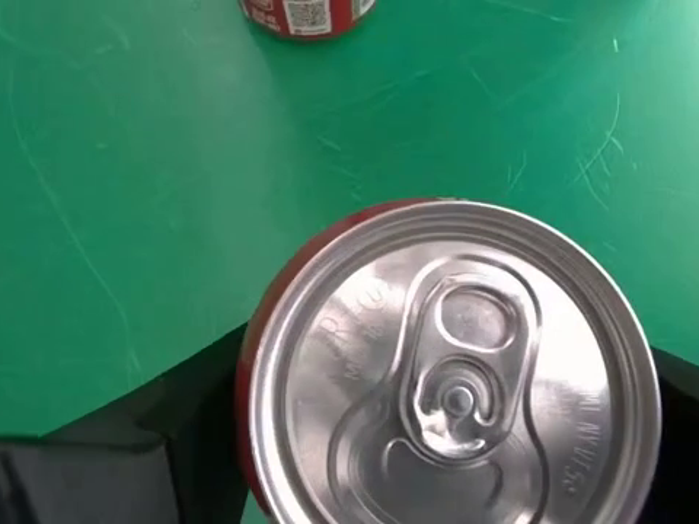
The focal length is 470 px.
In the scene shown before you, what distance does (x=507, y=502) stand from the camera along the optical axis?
0.061m

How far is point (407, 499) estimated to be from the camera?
0.202 feet

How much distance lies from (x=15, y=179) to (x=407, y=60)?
0.170 metres

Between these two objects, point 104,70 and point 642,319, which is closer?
point 642,319

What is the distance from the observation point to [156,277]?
19.3cm

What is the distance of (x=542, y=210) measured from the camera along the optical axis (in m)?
0.193

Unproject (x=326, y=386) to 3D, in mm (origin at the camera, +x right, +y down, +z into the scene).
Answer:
(-3, 16, 63)

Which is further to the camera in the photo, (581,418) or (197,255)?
(197,255)

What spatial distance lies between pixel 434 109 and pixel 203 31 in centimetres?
10.7

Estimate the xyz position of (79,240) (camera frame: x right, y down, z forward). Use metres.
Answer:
(-0.107, -0.008, 0.196)

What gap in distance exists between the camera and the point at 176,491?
0.205 ft

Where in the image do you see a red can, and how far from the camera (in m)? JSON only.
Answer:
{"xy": [449, 380], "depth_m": 0.063}

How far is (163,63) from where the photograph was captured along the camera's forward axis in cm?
20.9

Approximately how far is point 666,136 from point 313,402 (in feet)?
0.694

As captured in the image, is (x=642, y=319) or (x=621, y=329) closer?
(x=621, y=329)

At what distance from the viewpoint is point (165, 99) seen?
20.6 cm

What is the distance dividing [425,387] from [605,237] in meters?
0.163

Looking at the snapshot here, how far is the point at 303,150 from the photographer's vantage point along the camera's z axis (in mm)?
200
